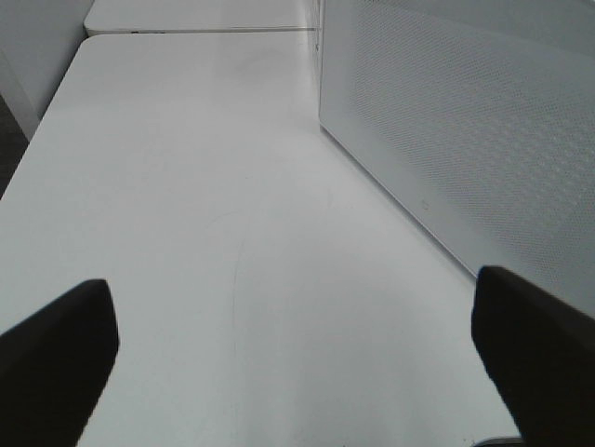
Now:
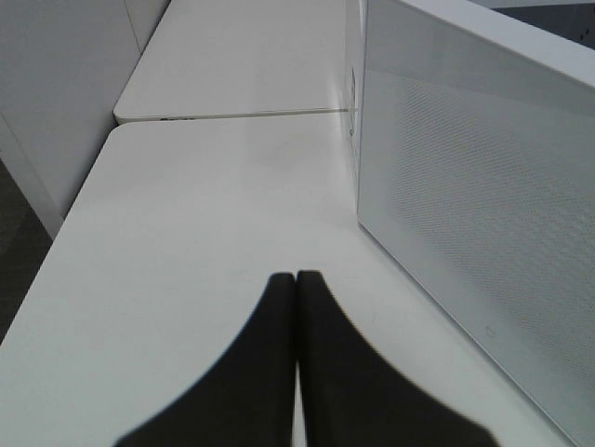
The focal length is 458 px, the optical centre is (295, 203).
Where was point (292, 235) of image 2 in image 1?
[259, 137]
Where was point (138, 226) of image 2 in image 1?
[112, 128]
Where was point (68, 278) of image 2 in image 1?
[48, 170]
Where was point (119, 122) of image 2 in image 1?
[89, 34]
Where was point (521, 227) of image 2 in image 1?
[450, 104]
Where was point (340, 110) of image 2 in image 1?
[308, 29]
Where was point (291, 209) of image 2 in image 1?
[258, 116]
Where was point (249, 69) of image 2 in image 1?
out of view
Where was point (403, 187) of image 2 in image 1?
[357, 84]
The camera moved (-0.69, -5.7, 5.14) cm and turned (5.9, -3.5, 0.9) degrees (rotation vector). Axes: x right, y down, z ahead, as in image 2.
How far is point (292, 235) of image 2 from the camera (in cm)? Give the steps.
Same point in image 1: (259, 137)
Lens distortion: small
Without the rotation = (259, 137) rotated by (-5.9, 3.5, -0.9) degrees = (287, 185)
Parallax in y = 185 - 235 = -50 px
Pixels from centre = 185 - 203 = -18 px
Depth = (focal length · move down - pixels from centre · move ahead) / parallax = (458 · (-5.7) - (-18) · 5.14) / (-50) = (-2610.6 - (-92.52)) / (-50) = -2518.08 / (-50) = 50.4 cm
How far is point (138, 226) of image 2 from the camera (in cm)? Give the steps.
Same point in image 1: (112, 128)
Lens distortion: small
Without the rotation = (112, 128) rotated by (-5.9, 3.5, -0.9) degrees = (145, 179)
Parallax in y = 179 - 226 = -47 px
Pixels from centre = 179 - 203 = -24 px
Depth = (focal length · move down - pixels from centre · move ahead) / parallax = (458 · (-5.7) - (-24) · 5.14) / (-47) = (-2610.6 - (-123.36)) / (-47) = -2487.24 / (-47) = 52.9 cm
